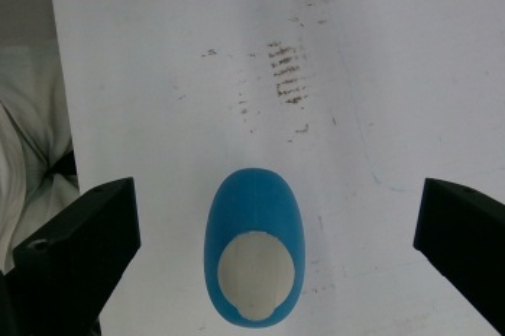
Would a 2 in slot accommodate the white cap widthwise?
Yes
